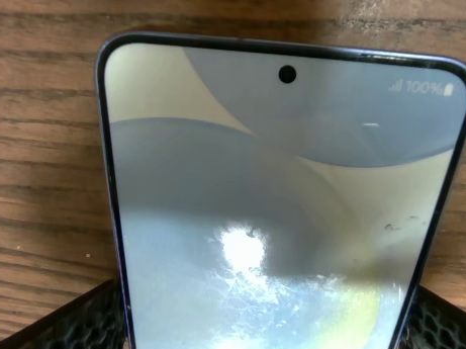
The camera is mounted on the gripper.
Operator: How far left or right, up or down, and forward or back must the fingertips move to reach the phone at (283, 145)?
Robot: Right: 4 millimeters / up: 48 millimeters / back: 2 millimeters.
